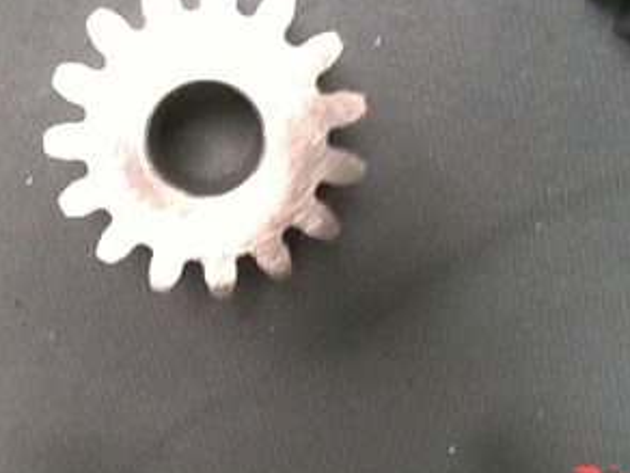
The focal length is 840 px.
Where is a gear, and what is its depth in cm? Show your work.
Pixel: (210, 44)
Opposite edges: (104, 211), (335, 33)
Span in pixels = √((335 - 104)² + (211 - 33)²) = 292 px
Actual span ≈ 3.8 cm
Depth = focal length · actual span / span in pixels = 840 · 3.8 / 292 = 10.9 cm
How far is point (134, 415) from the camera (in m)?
0.143
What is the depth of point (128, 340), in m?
0.140
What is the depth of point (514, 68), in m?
0.127
